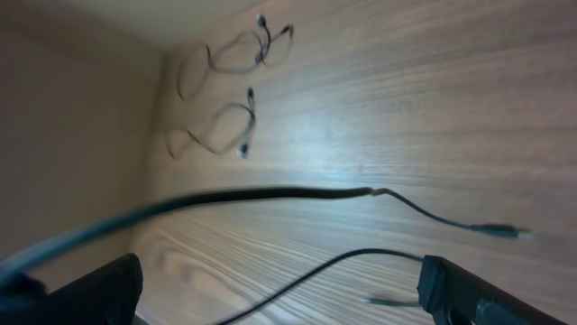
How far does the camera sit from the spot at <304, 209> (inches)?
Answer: Maybe 19.4 in.
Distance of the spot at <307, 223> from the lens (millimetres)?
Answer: I'd estimate 483 mm.
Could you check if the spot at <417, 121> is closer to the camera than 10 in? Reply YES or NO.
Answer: NO
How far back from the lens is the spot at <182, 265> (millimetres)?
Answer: 691 mm or so.
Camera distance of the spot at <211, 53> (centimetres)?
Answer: Roughly 76.3 cm.
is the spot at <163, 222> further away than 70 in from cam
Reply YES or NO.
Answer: NO
